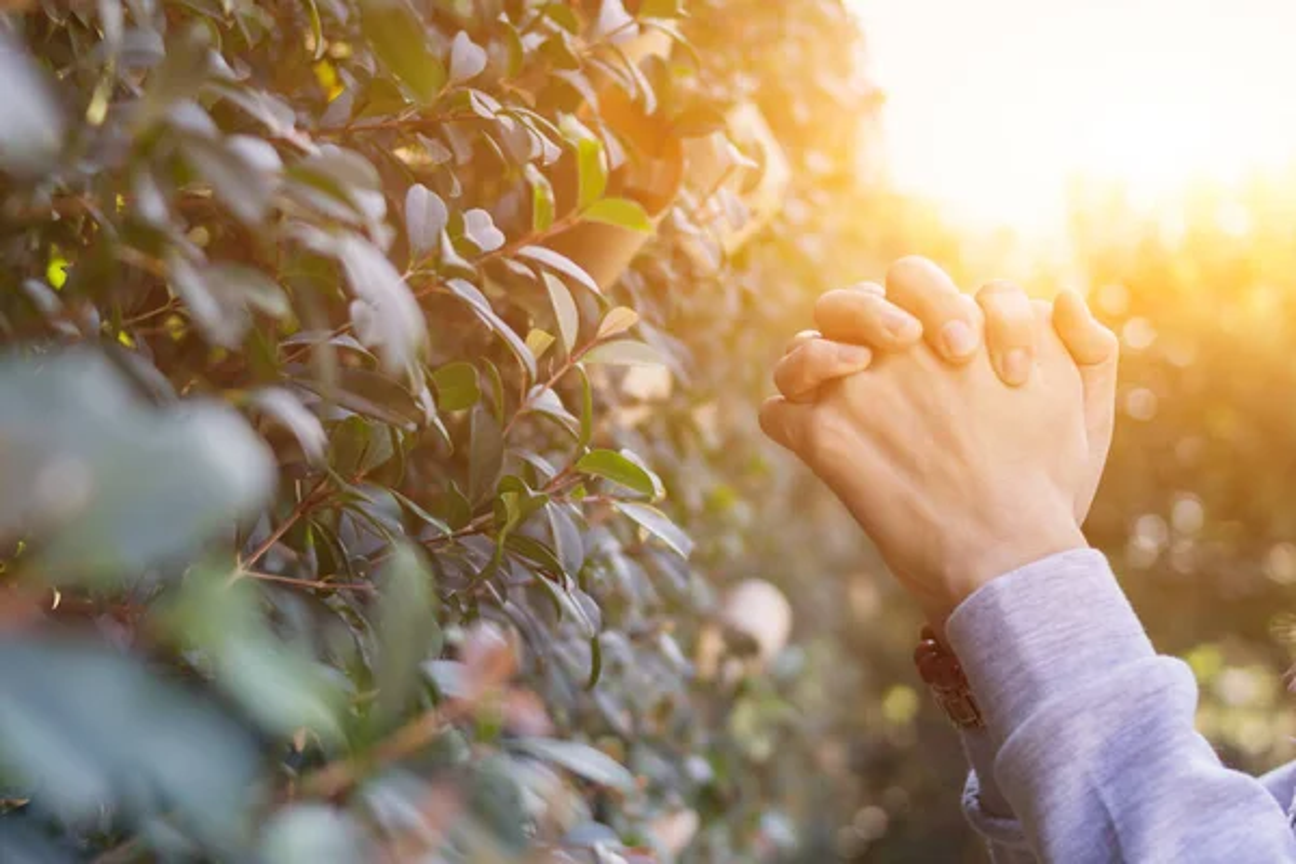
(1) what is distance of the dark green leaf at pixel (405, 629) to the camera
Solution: 403 millimetres
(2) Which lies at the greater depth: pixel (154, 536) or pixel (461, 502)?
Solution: pixel (461, 502)
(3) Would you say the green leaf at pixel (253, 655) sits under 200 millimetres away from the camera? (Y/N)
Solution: N
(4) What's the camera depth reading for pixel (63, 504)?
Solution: 341 millimetres
